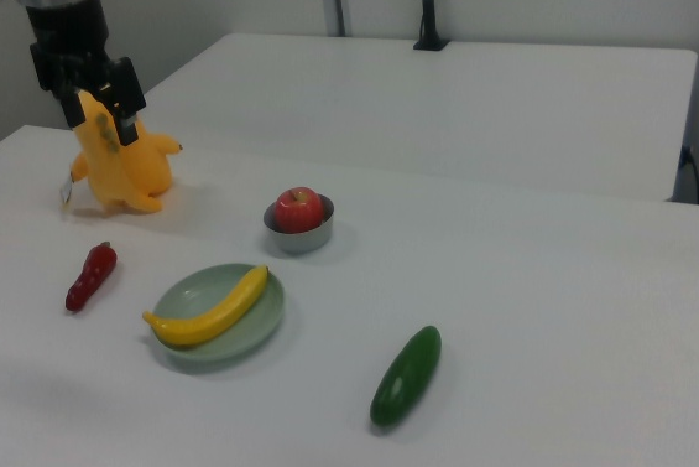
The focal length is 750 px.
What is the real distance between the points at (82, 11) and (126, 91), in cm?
9.1
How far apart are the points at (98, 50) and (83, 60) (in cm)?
2.2
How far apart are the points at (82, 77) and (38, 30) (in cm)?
6.4
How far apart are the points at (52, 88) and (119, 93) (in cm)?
13.3
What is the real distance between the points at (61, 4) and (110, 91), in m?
0.10
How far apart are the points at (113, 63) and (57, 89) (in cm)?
11.9
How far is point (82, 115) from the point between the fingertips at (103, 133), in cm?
4.5
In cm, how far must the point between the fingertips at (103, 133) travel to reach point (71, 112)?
4.8
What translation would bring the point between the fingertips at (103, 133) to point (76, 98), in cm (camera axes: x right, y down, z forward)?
-3.5, -4.2, 0.8
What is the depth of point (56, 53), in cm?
78.8
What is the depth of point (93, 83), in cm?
81.6
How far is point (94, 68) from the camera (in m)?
0.81
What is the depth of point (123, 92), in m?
0.80
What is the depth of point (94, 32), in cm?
79.1
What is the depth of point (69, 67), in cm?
83.1
